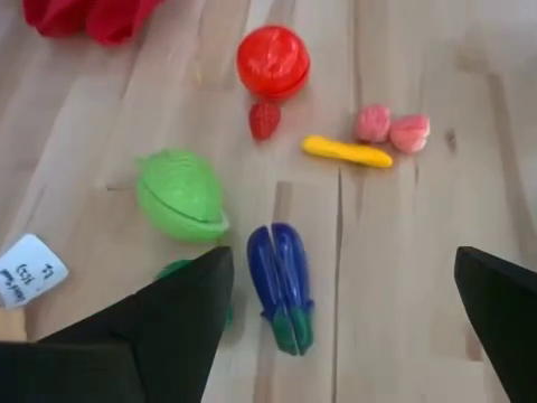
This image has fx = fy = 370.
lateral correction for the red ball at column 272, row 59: left
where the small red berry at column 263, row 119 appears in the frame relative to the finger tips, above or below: above
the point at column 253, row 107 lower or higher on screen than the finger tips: higher
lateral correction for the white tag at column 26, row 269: left
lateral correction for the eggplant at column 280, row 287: left
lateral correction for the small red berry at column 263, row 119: left
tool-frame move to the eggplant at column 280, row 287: 3 centimetres to the left / 6 centimetres down / 7 centimetres forward
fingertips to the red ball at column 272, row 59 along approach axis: 18 centimetres
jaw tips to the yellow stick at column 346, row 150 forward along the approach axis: 16 centimetres
